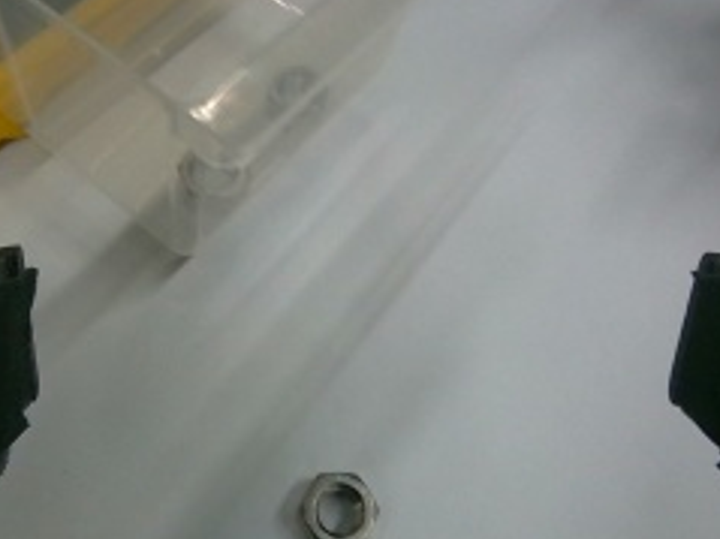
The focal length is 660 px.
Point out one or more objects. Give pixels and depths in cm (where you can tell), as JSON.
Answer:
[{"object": "clear plastic drawer", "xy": [257, 55]}, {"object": "small hexagonal steel nut", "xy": [341, 510], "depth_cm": 20.0}]

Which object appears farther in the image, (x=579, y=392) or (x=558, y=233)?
(x=558, y=233)

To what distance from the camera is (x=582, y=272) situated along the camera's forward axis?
0.256m

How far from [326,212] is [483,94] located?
9.3cm

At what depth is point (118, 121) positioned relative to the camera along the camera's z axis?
0.153 m

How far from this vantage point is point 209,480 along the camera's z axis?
197 mm

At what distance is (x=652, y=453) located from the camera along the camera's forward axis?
0.231 metres

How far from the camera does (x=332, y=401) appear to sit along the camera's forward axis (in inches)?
8.49

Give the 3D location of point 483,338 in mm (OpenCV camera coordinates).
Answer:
(42, 24, 236)

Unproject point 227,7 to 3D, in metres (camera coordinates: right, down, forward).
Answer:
(-0.058, -0.115, 0.278)

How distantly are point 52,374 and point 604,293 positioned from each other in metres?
0.197

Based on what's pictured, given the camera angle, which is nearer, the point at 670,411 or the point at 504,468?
the point at 504,468

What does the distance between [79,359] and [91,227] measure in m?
0.049

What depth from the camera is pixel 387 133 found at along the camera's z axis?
266 mm

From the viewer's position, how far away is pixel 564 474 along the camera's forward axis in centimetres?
22.1

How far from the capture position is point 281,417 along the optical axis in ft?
0.689

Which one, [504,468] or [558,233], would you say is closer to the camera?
[504,468]

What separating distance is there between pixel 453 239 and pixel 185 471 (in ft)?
0.415
